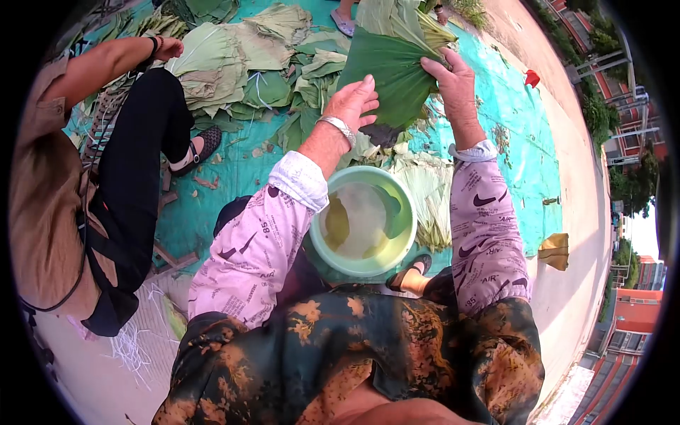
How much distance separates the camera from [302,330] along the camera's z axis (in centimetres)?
21.1

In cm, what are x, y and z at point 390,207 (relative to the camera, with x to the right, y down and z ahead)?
(17.8, -1.5, 76.7)

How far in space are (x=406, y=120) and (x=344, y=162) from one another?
363mm

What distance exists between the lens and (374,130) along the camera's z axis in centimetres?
44.3

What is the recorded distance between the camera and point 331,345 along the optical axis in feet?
0.697

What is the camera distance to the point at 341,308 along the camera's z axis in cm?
25.4

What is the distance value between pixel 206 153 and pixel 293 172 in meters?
0.570

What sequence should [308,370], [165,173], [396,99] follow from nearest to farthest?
[308,370]
[396,99]
[165,173]

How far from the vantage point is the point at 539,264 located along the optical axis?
3.678 feet

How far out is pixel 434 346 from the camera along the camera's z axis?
194 mm

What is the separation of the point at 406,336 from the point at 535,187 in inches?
68.53

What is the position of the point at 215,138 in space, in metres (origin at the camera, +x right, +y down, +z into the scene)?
(-0.436, -0.252, 0.636)

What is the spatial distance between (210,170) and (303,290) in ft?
1.800

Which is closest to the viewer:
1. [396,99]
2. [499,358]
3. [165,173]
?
[499,358]

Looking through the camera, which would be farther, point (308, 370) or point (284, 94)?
point (284, 94)

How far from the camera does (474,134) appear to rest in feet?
0.820

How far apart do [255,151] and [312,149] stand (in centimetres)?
52.2

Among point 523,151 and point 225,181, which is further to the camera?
point 523,151

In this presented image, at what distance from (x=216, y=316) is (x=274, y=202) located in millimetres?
148

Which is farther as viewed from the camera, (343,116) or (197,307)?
(343,116)

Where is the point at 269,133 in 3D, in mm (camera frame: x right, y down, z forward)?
(-256, -278, 711)

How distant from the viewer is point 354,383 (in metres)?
0.150

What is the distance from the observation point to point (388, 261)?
68.2 centimetres
